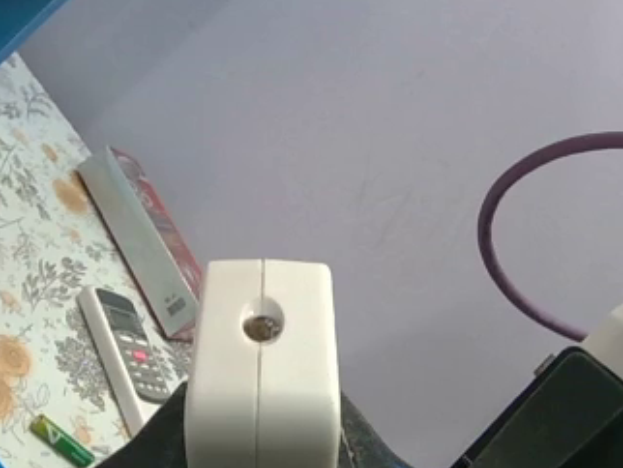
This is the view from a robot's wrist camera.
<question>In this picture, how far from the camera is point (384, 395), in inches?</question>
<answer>32.2 inches</answer>
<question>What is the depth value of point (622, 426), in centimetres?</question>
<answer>20.7 centimetres</answer>
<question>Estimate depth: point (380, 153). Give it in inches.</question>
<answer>31.1 inches</answer>
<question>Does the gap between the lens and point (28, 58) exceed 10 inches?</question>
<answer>yep</answer>
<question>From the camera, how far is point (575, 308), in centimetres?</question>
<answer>77.8 centimetres</answer>
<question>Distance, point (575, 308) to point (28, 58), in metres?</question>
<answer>0.638 metres</answer>
